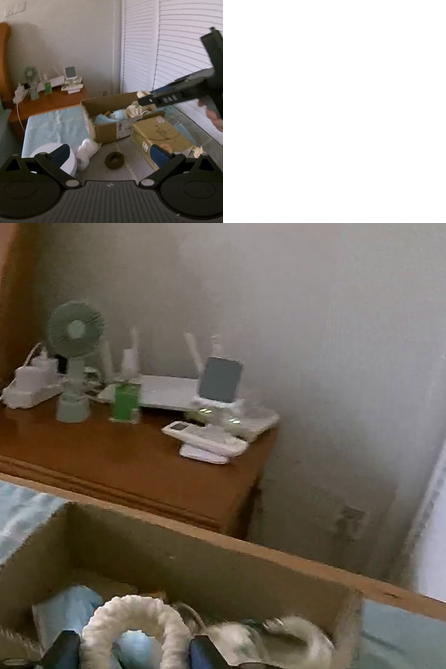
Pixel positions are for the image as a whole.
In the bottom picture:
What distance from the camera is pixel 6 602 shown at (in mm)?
261

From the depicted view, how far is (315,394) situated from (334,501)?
0.236 meters

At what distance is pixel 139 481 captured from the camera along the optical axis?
2.075ft

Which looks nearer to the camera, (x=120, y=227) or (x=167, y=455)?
(x=167, y=455)

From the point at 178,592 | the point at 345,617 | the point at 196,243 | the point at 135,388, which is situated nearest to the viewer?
the point at 345,617

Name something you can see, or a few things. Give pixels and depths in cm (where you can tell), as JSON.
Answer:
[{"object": "wooden nightstand", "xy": [127, 463], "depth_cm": 67.2}, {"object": "open cardboard box", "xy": [283, 575], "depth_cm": 31.2}, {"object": "cream fluffy ring", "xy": [135, 658]}]

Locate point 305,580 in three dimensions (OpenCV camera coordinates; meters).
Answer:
(0.059, 0.091, 0.309)

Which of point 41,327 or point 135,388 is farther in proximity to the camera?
point 41,327

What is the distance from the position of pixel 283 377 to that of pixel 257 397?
68 mm

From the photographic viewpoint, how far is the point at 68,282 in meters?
0.934

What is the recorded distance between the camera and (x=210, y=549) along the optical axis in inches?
12.66

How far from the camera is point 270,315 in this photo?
0.873m

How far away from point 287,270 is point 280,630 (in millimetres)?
707

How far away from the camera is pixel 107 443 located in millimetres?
723

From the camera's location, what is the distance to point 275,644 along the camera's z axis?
12.05 inches

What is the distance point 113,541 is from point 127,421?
1.567 ft

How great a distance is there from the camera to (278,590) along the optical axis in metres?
0.315

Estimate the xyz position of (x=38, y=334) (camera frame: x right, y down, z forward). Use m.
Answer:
(-0.397, -0.264, 0.961)
